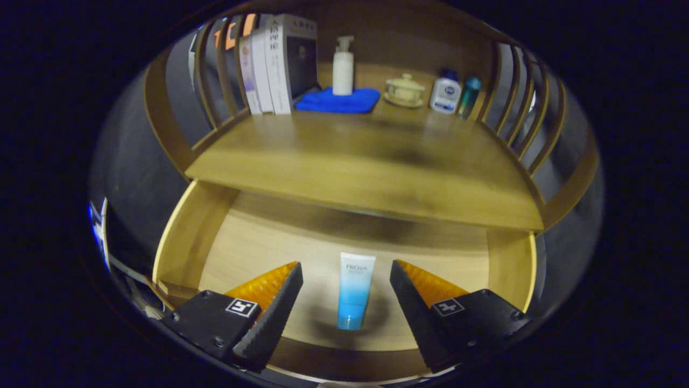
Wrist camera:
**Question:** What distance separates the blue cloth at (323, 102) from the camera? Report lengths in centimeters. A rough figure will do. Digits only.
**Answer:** 26

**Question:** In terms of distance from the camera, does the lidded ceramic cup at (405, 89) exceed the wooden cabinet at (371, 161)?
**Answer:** yes

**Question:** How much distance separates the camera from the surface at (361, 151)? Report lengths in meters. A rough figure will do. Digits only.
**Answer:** 0.18

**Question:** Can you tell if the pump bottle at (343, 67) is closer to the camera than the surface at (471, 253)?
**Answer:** no

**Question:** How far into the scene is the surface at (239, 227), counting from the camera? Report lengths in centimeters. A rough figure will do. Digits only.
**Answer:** 24

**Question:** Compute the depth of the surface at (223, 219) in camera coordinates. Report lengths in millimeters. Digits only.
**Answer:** 250

